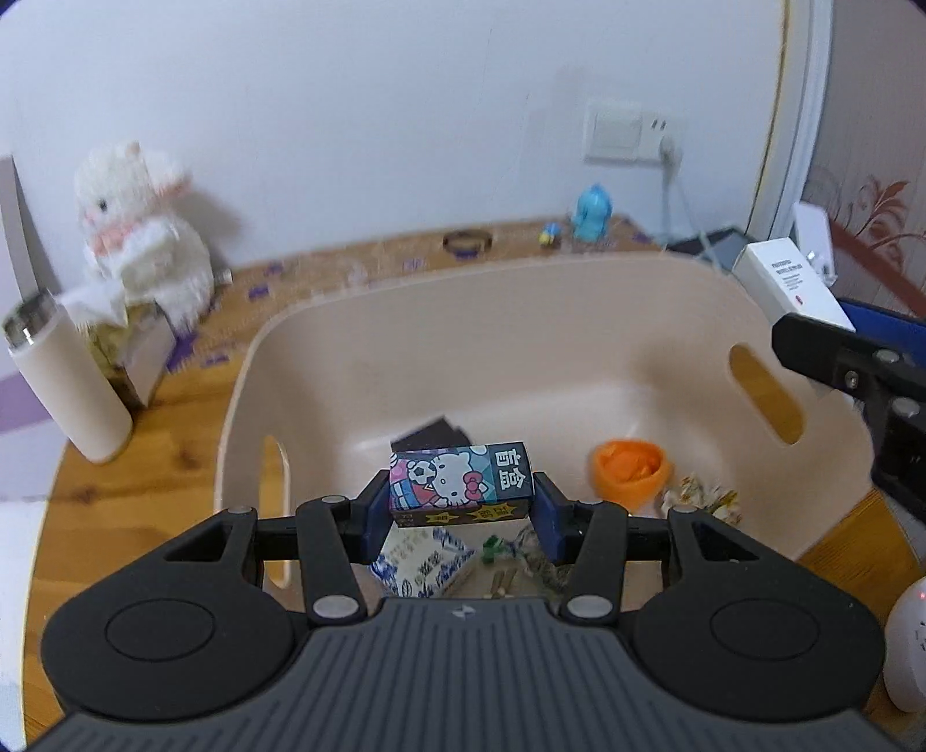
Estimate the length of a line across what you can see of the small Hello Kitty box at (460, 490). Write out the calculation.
True size ≈ 2.6 cm
Endpoints: (457, 448), (463, 523)
Apparent size = √((463 − 457)² + (523 − 448)²) = 75 px
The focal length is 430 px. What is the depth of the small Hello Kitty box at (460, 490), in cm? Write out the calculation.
Depth = focal length × true size ÷ apparent size = 430 × 2.6 ÷ 75 = 14.9 cm
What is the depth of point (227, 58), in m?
0.329
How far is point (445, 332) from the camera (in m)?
0.271
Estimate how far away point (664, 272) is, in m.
0.275
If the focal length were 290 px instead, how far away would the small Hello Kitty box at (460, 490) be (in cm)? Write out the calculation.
Depth = focal length × true size ÷ apparent size = 290 × 2.6 ÷ 75 = 10.1 cm
